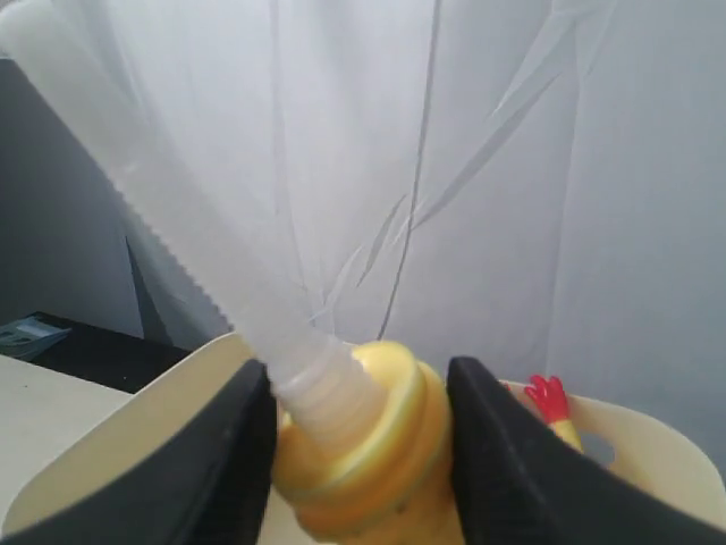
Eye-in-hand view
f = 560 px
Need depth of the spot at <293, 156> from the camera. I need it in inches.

approximately 23.0 inches

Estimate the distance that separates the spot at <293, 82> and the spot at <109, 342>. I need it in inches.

approximately 29.5 inches

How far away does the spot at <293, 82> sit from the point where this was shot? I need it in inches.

approximately 21.8 inches

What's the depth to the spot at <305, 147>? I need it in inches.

approximately 22.6 inches

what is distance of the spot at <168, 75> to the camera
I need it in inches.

approximately 24.4 inches

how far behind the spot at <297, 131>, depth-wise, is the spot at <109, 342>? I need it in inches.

approximately 19.9 inches

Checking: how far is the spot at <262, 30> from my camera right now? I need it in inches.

approximately 21.6 inches

